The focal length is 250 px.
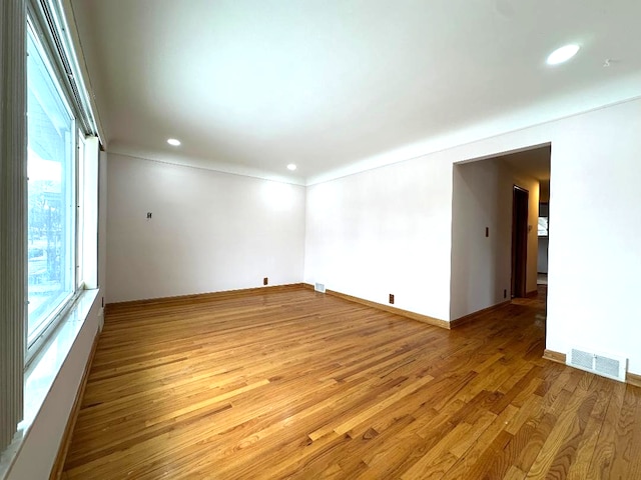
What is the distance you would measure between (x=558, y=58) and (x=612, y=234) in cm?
145

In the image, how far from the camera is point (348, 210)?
179 inches

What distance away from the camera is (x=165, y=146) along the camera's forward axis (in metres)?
3.70

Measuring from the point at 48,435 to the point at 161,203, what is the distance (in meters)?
3.53

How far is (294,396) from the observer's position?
67.4 inches

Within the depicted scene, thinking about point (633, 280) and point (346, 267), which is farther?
point (346, 267)

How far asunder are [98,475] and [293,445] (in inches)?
33.9

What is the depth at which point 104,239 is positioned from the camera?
9.77ft

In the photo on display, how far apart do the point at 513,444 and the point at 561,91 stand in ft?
8.82

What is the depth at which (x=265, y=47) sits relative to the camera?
1.71 metres

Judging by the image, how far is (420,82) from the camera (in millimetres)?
2049

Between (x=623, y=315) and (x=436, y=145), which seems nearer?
(x=623, y=315)

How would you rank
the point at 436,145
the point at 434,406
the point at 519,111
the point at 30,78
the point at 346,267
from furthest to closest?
the point at 346,267 > the point at 436,145 > the point at 519,111 > the point at 434,406 > the point at 30,78

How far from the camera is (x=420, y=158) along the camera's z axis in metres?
3.42

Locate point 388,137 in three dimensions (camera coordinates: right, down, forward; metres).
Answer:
(0.86, -1.31, 3.21)

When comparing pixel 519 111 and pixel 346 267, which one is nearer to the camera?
pixel 519 111

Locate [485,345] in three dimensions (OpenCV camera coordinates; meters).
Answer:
(1.69, 1.09, 2.60)

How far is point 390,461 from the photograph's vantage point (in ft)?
4.00

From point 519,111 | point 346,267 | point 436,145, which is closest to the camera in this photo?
point 519,111

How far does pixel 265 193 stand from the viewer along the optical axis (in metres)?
5.01

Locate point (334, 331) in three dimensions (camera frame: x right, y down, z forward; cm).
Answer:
(16, 106, 293)

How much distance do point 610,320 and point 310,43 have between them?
3.14 m

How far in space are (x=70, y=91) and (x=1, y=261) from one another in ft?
5.50
